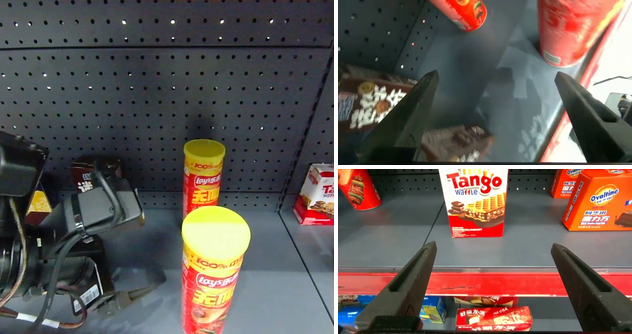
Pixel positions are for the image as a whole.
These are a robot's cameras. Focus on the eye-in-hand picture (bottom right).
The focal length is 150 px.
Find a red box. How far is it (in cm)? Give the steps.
Pixel: (494, 318)
Opposite edges: (456, 318), (532, 318)
Size in pixels = 532 - 456 = 76 px
Actual size ≈ 25.3 cm
Depth = focal length · actual size / size in pixels = 150 · 25.3 / 76 = 49.9 cm
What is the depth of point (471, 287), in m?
0.245
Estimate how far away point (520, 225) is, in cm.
32.2
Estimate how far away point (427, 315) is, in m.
0.541
